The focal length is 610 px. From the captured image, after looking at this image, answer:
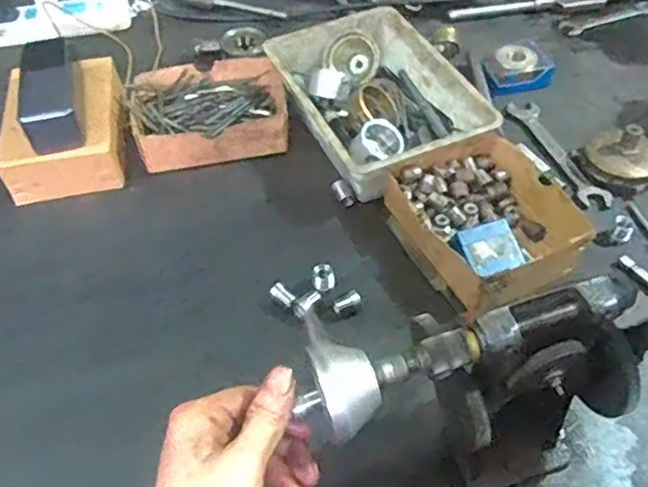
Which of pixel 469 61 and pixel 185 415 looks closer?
pixel 185 415

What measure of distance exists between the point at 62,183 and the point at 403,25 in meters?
0.43

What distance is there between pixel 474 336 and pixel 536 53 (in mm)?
544

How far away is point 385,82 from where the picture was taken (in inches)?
29.35

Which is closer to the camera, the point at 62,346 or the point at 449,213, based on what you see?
the point at 62,346

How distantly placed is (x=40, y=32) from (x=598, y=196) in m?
0.74

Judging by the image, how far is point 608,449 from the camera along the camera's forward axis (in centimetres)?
48.7

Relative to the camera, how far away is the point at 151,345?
55.4 centimetres

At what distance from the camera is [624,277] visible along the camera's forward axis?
58.5cm

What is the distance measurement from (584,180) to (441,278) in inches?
8.17

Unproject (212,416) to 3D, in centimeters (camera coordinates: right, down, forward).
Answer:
(-5.8, 8.9, 31.6)

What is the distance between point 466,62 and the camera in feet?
2.59

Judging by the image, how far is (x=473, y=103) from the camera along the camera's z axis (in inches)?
25.84

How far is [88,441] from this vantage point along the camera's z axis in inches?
18.82

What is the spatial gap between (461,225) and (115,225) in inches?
13.96

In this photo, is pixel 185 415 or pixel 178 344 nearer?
pixel 185 415

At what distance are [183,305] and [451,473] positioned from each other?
285 mm

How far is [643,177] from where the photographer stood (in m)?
0.64

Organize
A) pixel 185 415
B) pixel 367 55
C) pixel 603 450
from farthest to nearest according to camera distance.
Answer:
pixel 367 55 > pixel 603 450 > pixel 185 415

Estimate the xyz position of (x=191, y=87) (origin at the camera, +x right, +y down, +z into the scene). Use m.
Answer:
(-0.157, -0.185, 0.718)

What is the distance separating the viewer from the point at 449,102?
0.69m

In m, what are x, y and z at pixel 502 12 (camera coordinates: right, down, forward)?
(0.253, -0.328, 0.873)

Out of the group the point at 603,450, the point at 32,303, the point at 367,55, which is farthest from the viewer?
the point at 367,55
